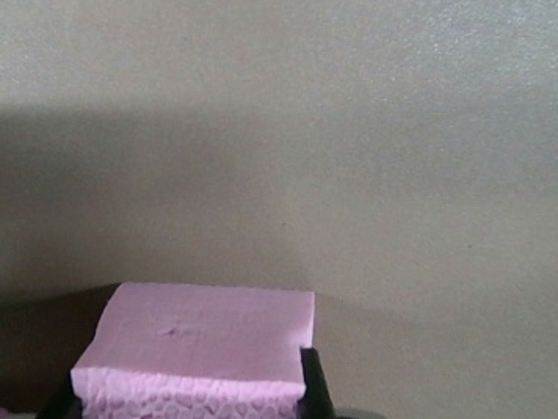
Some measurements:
(1) Tell me how far into the scene the surface at (138, 297) sits, measured from the camera.
A: 82.4 centimetres
B: 17.6 centimetres
C: 38.0 centimetres
Solution: B: 17.6 centimetres
(2) What's the distance from my viewpoint to the small matte pink foam cube located at (193, 405)?
A: 13.4 centimetres
B: 19.4 centimetres
Solution: A: 13.4 centimetres
(3) Find the distance between the surface at (438, 2) and the camera.
A: 31.3 centimetres
B: 17.5 centimetres
C: 56.0 centimetres
D: 9.8 centimetres
Solution: B: 17.5 centimetres
